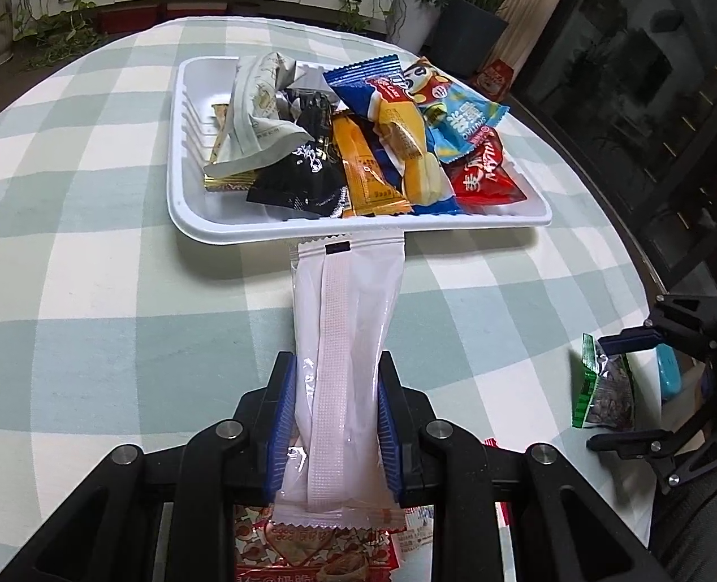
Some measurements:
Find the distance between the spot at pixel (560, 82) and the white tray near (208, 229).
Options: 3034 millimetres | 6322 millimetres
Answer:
3034 millimetres
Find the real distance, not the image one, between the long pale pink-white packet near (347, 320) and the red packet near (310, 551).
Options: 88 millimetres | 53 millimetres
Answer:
88 millimetres
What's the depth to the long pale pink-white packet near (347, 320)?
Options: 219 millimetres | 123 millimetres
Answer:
123 millimetres
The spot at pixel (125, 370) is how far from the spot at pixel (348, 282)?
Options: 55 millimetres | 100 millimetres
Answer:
100 millimetres
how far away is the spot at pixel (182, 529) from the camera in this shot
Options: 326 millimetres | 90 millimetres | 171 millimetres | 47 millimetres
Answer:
47 millimetres
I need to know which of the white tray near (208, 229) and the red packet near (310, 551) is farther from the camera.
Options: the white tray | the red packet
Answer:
the white tray
